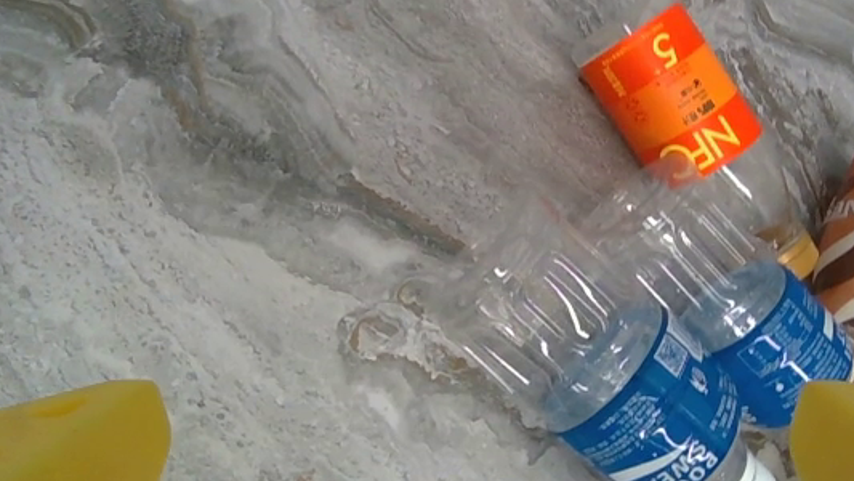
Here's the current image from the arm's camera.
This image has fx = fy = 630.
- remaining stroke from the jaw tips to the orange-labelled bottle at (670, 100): 8 inches
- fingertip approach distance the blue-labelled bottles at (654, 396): 4 inches
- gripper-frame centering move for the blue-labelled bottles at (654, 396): 3 inches to the right / 4 inches down
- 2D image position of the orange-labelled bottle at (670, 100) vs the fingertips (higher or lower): higher
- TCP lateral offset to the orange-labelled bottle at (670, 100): 4 inches to the right
